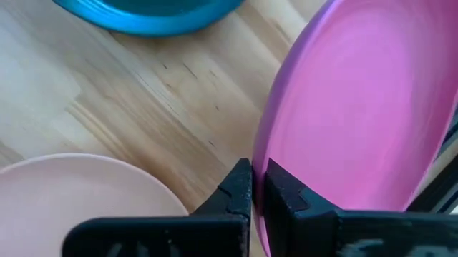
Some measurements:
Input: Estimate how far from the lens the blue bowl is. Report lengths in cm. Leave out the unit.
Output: 17.4
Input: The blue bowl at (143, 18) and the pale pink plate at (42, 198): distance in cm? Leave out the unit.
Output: 17.6
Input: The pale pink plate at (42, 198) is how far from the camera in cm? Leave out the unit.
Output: 19.9
